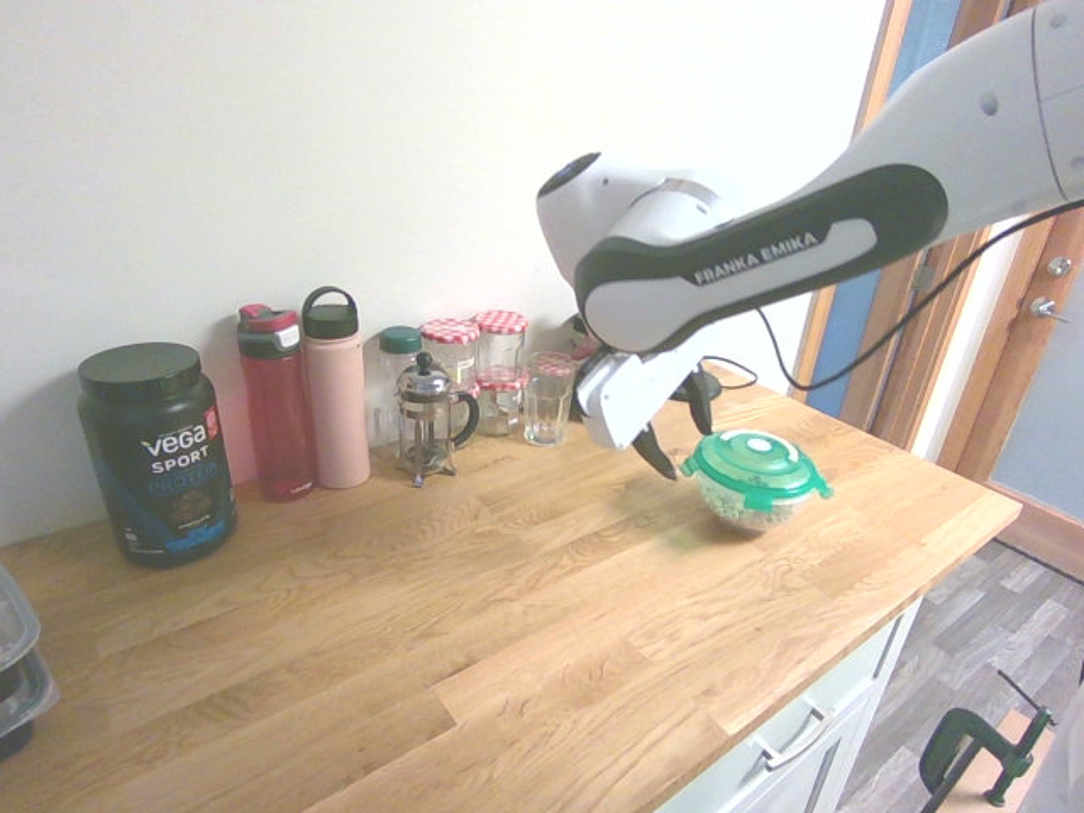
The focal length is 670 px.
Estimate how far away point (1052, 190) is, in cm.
36.8
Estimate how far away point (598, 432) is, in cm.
65.9
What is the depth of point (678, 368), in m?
0.70
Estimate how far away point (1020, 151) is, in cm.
35.7
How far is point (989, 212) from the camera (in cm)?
38.5
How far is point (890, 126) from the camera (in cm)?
38.6
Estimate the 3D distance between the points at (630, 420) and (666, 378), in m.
0.06
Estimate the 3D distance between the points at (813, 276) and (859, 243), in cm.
3.3
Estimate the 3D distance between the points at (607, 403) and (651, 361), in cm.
7.3
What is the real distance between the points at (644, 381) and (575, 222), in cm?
18.2
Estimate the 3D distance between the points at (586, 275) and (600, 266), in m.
0.01
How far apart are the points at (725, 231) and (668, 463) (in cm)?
34.2
